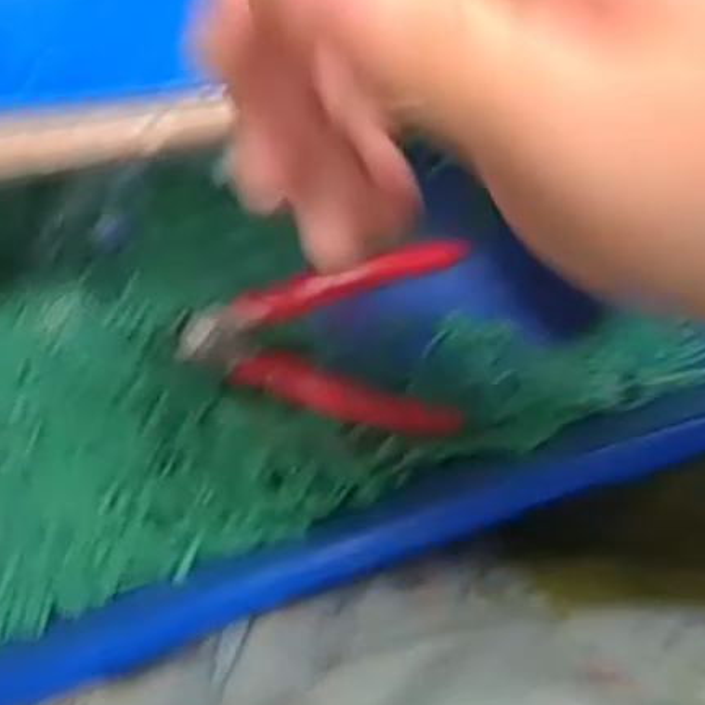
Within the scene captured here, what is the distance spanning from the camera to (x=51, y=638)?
0.39 metres

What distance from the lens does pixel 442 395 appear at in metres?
0.41

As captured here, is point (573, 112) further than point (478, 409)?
No

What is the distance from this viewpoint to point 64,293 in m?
0.39

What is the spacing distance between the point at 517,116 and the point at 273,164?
1.78 inches

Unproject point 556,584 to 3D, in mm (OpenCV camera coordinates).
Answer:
(88, 100, 438)

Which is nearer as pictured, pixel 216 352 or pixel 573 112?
pixel 573 112

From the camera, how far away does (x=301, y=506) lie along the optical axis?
388 millimetres

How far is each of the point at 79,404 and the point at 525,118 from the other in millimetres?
292

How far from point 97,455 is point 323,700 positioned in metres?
0.14

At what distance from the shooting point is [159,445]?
389mm

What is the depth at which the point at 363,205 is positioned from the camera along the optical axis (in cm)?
17.3

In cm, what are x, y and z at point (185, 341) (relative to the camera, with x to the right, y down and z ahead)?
(-6.5, -0.4, 39.1)

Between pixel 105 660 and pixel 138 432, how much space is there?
0.09 metres

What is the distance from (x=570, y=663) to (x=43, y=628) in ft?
0.68

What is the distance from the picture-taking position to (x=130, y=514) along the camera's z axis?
387mm

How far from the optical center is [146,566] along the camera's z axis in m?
0.38

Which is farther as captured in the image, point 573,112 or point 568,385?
point 568,385

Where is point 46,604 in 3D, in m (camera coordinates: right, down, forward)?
(-0.118, 0.097, 0.387)

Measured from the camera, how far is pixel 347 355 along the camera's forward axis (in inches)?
15.85

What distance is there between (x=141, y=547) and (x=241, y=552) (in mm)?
38
